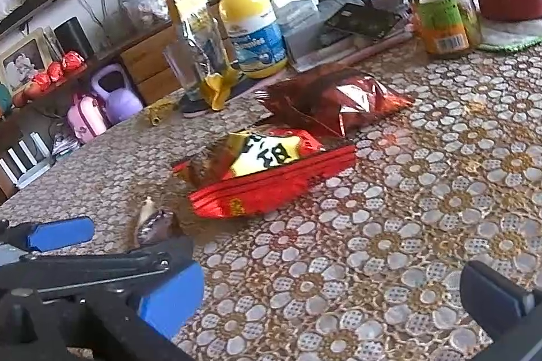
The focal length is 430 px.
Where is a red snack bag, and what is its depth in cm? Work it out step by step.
Location: (254, 171)
Edge pixels: (190, 203), (316, 139)
Span in the image = sqrt((316 - 190)^2 + (203 - 139)^2) = 141 px
Actual span: about 8.9 cm
Depth = focal length * actual span / span in the image = 430 * 8.9 / 141 = 27.1 cm
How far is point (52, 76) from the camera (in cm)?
149.2
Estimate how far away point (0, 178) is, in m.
1.493
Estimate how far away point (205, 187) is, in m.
0.249
